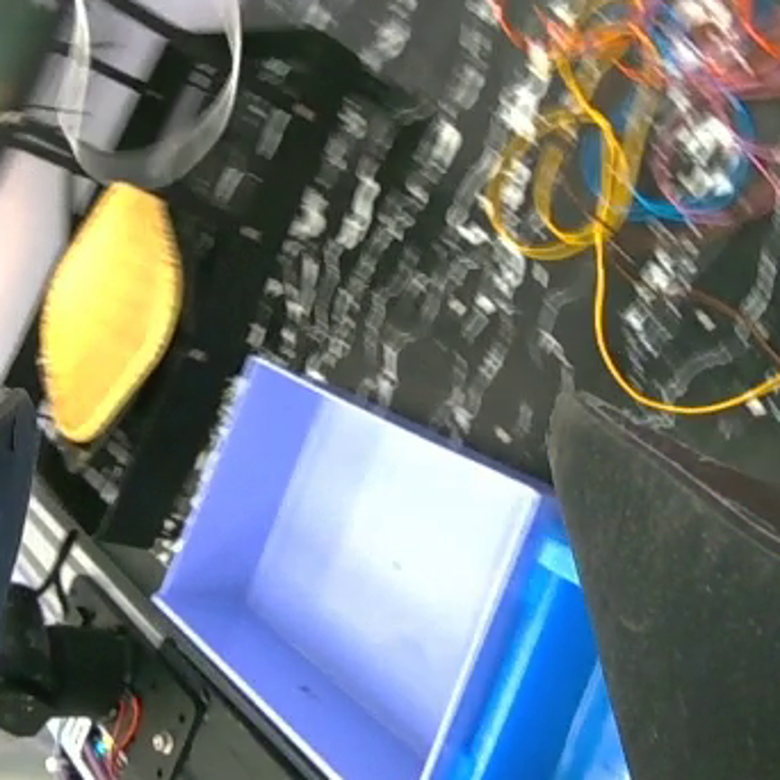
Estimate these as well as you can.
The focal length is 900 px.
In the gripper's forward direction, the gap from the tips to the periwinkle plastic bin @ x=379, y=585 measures 124 mm.
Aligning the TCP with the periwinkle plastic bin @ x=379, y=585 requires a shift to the right.
